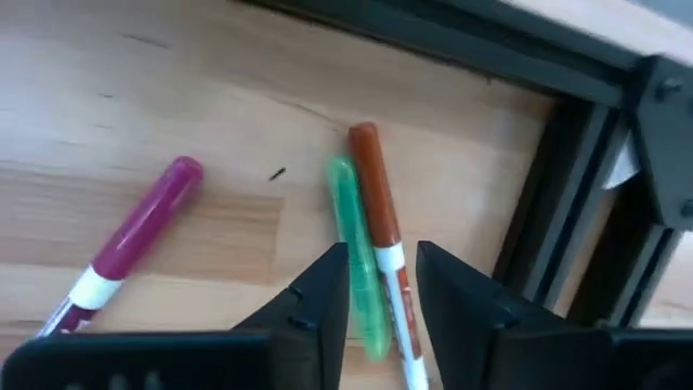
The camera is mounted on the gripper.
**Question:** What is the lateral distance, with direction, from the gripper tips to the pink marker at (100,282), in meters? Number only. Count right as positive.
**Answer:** -0.094

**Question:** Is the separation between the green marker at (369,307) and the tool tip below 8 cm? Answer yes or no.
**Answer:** yes

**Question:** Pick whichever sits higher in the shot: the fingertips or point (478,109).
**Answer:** point (478,109)

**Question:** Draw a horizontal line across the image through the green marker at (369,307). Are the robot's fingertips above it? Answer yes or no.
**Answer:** yes

